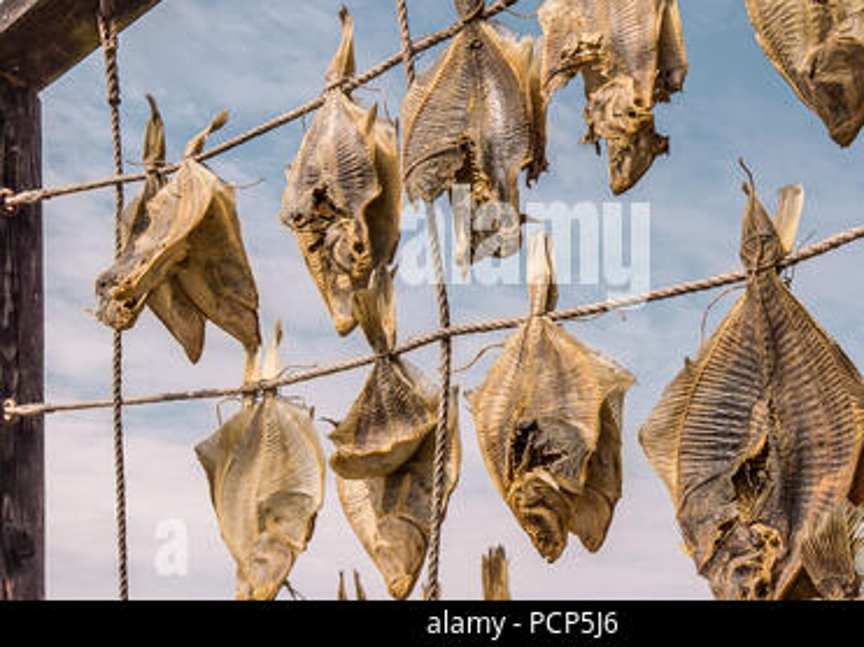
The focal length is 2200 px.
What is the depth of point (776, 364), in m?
1.669
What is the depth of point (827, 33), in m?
1.630
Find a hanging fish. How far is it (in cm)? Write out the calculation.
Location: (772, 438)
Edge pixels: (748, 187), (781, 596)
Apparent span = √((781 − 748)² + (596 − 187)²) = 410 px
Actual span ≈ 31.0 cm
Distance = focal length × actual span / apparent span = 2200 × 31.0 / 410 = 166.3 cm
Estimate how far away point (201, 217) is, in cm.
220.0
